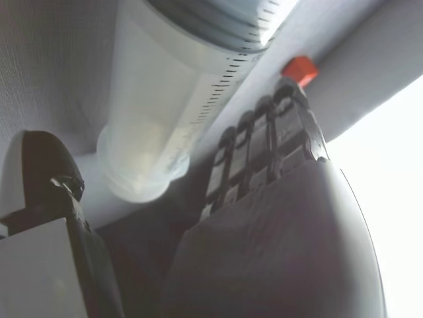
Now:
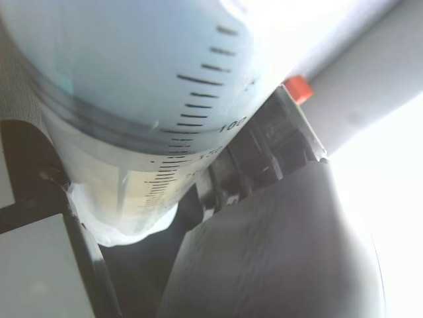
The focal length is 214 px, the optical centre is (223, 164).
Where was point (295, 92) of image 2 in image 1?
[300, 72]
